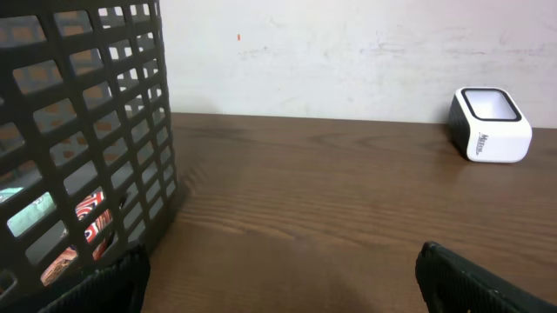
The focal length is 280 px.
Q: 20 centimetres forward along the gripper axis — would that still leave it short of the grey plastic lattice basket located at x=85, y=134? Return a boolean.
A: False
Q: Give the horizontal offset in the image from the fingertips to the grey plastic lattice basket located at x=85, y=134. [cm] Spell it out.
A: Left by thirteen centimetres.
